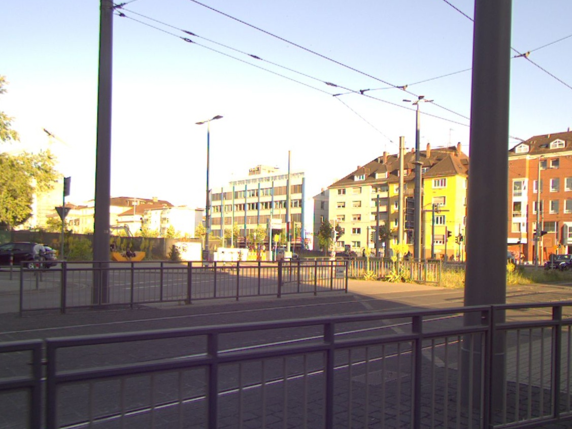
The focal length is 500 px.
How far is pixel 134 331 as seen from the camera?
735cm

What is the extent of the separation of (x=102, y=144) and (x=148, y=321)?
3.91 meters

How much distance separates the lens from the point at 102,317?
862cm

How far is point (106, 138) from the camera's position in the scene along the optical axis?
33.9 feet

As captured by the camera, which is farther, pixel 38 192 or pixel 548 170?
pixel 548 170

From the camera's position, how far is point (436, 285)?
1815 cm

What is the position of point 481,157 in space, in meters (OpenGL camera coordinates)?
(1.67, 0.46, -4.46)

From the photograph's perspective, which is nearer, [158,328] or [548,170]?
[158,328]

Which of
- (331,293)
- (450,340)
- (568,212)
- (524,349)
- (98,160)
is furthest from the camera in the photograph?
(568,212)

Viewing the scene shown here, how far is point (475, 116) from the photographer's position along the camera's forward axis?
4491 mm

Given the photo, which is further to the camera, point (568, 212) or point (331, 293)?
point (568, 212)

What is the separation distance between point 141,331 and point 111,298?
4409mm

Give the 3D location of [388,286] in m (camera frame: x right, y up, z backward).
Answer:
(3.33, -2.29, -16.56)

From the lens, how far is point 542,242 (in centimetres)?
8114

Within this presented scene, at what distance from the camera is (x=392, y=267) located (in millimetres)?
20519

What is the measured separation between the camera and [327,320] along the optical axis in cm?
894

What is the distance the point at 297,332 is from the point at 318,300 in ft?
15.9

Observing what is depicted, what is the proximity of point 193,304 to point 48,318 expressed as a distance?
9.76 ft

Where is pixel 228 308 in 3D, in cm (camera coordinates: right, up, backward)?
(-120, -189, -1021)

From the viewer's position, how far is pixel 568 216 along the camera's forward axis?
79059 mm

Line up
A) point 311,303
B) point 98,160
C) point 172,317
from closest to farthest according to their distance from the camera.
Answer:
point 172,317 → point 98,160 → point 311,303

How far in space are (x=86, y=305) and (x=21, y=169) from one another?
51.1 meters

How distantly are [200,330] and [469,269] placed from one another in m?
4.34
